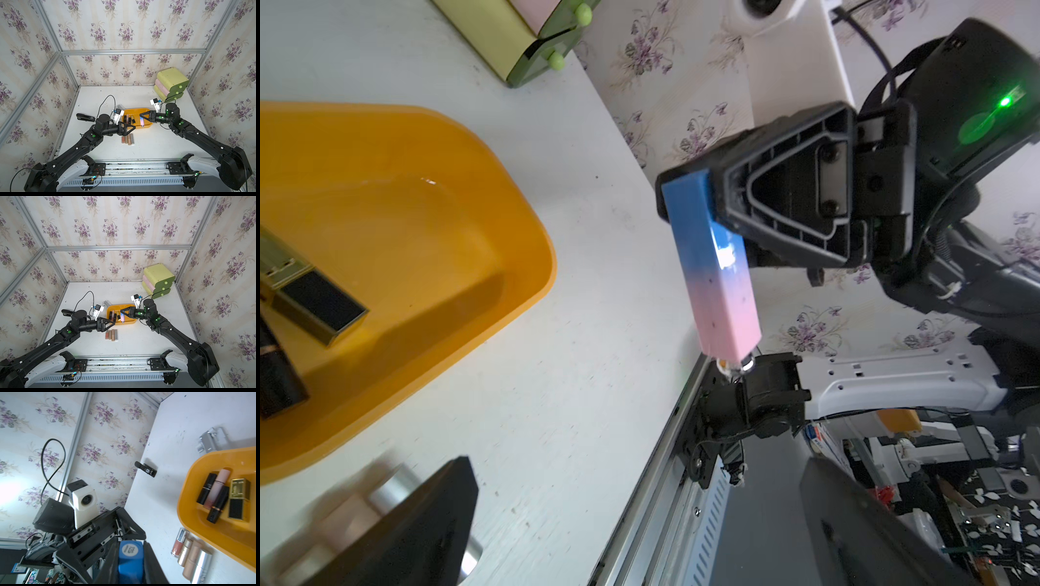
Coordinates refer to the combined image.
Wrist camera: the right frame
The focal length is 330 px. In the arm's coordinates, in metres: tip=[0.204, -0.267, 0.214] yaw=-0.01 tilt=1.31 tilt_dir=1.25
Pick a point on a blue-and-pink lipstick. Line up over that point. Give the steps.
Blue-and-pink lipstick: at (715, 274)
Going straight down, the gripper lands at: (400, 532)
Gap right in the image ≈ 0.003 m
Gap up in the image ≈ 0.059 m
Image right, in the arm's axes = (cos(yaw), sin(yaw)) = (cos(-0.01), sin(-0.01)) = (1.000, -0.010)
Image up, in the arm's axes = (-sin(yaw), cos(yaw)) = (0.010, 1.000)
Move = gap right * image right + gap up * image up = 0.003 * (1.000, -0.010) + 0.059 * (0.010, 1.000) = (0.004, 0.059) m
New position = tip + move = (0.204, -0.267) + (0.004, 0.059) = (0.208, -0.208) m
Length of the move = sqrt(0.004^2 + 0.059^2) = 0.059 m
Lined up already (within 0.02 m)? 0.059 >= 0.02, so no
